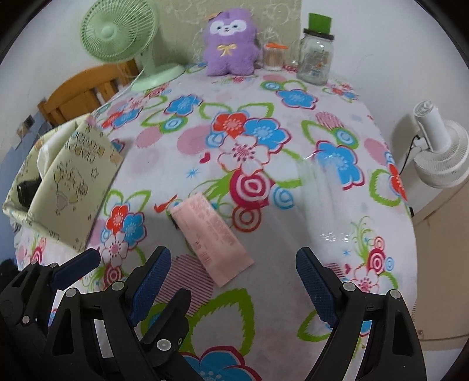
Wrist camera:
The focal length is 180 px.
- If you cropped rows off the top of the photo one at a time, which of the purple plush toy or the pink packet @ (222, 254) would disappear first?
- The purple plush toy.
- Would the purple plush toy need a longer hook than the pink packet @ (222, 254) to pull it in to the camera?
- Yes.
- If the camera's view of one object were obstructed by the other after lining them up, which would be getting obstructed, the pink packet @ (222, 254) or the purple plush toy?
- The purple plush toy.
